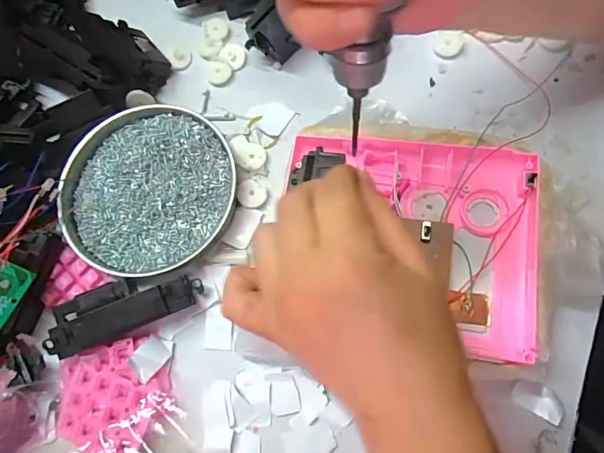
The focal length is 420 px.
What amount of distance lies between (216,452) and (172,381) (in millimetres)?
57

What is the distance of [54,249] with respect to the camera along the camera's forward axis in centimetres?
32.9

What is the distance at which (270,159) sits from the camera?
13.54 inches

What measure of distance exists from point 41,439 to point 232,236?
0.190 metres

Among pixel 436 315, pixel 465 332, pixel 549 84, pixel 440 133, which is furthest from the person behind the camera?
pixel 549 84

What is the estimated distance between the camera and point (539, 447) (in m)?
0.270

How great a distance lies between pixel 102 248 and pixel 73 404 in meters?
0.110

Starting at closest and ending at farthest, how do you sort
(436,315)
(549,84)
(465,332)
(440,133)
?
(436,315) < (465,332) < (440,133) < (549,84)

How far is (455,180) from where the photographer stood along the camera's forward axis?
286 mm

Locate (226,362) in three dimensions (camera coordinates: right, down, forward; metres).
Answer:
(-0.054, 0.096, 0.300)

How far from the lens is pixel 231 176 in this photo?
33.0 centimetres

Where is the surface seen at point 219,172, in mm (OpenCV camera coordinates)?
(-65, -43, 331)

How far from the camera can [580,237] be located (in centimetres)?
27.0

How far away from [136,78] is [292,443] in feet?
0.999

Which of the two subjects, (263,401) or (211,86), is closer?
(263,401)

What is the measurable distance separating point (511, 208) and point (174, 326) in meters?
0.248

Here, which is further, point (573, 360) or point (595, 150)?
point (595, 150)

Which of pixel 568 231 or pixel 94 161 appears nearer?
pixel 568 231

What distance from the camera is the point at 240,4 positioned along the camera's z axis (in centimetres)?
37.8

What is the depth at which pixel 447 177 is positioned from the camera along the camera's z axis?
0.288 metres

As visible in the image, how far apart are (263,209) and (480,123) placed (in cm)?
18.5

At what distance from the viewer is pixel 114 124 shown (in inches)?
13.49

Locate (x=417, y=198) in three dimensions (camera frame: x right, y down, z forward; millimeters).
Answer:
(79, -19, 291)
